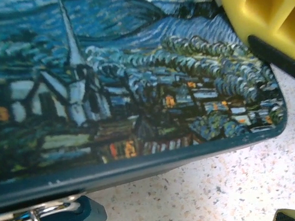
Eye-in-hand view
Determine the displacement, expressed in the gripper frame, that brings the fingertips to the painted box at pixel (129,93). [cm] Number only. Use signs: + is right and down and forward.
-0.6, -5.7, -1.7
